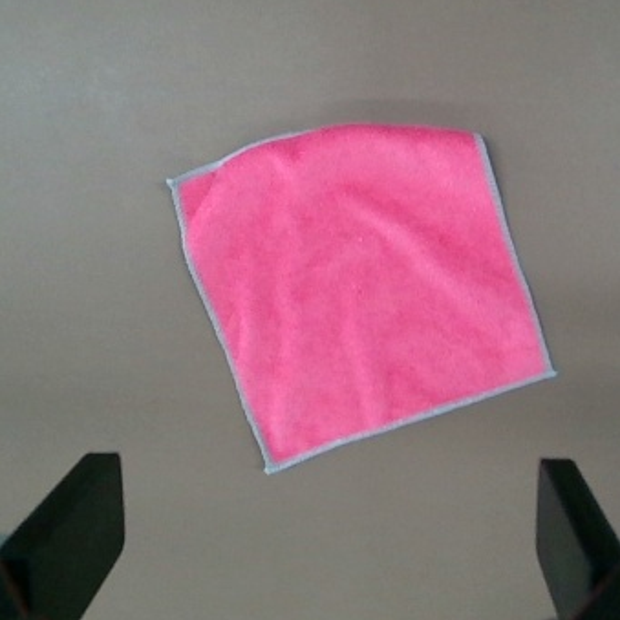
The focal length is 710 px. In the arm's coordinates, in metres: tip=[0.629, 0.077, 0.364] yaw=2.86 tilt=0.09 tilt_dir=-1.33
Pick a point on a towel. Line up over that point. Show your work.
Towel: at (352, 258)
Spot straight below the gripper: (386, 275)
Error right in the picture ≈ -0.025 m
Error up in the picture ≈ 0.012 m
Picture right, in the arm's axes = (cos(yaw), sin(yaw)) = (cos(2.86), sin(2.86)) = (-0.961, 0.278)
Picture up, in the arm's axes = (-sin(yaw), cos(yaw)) = (-0.278, -0.961)
Move = error right × picture right + error up × picture up = -0.025 × (-0.961, 0.278) + 0.012 × (-0.278, -0.961) = (0.021, -0.018) m
Goal = tip + move = (0.629, 0.077) + (0.021, -0.018) = (0.650, 0.059) m
Length of the move = √(0.021² + (-0.018)²) = 0.028 m
Lined up before the move (within 0.02 m)? 0.028 ≥ 0.02, so no
